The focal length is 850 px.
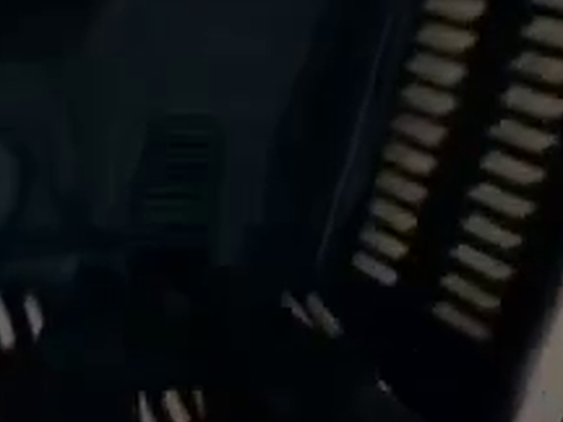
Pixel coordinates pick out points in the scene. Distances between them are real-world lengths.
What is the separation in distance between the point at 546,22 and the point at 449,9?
0.02 m

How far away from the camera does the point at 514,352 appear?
6.94 inches

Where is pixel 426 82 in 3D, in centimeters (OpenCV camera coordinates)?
(3.1, -2.9, 19.5)

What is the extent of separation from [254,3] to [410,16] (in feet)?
0.13

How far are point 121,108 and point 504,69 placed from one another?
0.08 metres

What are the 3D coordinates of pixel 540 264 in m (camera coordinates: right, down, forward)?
(0.049, 0.010, 0.175)

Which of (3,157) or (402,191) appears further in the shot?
(402,191)

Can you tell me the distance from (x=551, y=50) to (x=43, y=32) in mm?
99

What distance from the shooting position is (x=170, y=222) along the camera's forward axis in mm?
190

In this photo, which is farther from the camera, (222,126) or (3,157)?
(222,126)

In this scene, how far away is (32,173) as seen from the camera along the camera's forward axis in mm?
169

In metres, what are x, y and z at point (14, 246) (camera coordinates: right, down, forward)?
(-0.056, 0.008, 0.172)

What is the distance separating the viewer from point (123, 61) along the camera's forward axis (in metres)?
0.17

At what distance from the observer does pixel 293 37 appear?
18.6cm

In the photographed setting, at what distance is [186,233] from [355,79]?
0.172 ft

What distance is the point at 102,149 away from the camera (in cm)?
17.5

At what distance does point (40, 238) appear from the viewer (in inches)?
6.88

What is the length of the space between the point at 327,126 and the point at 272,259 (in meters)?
0.04

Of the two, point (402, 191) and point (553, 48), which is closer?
point (553, 48)

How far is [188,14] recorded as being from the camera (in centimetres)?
17.2

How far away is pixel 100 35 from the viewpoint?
16.3 centimetres
